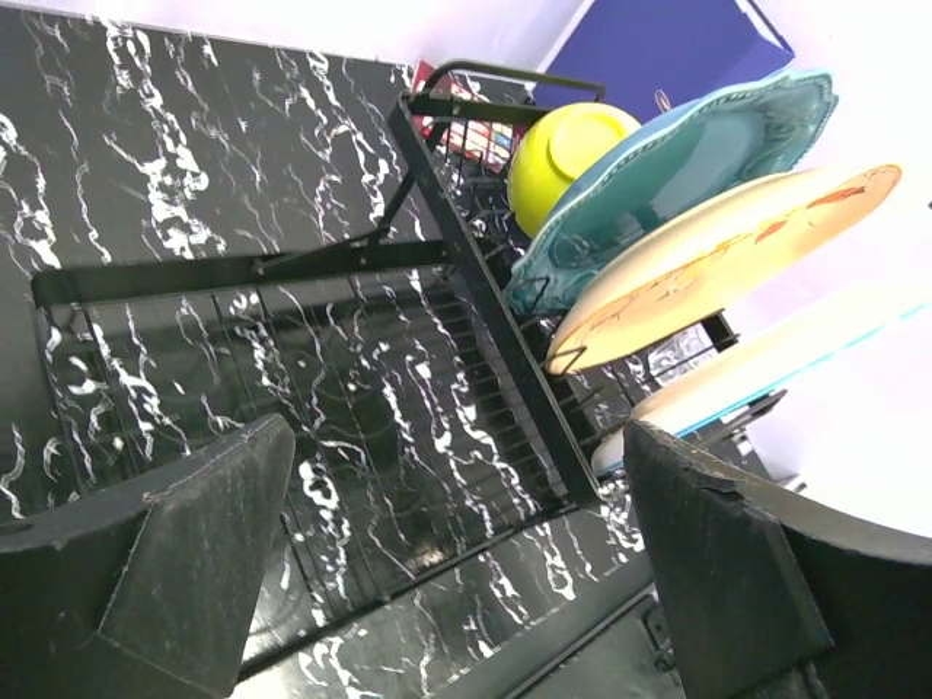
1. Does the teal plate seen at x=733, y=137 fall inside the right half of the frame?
yes
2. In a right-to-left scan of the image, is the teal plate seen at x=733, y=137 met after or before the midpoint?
before
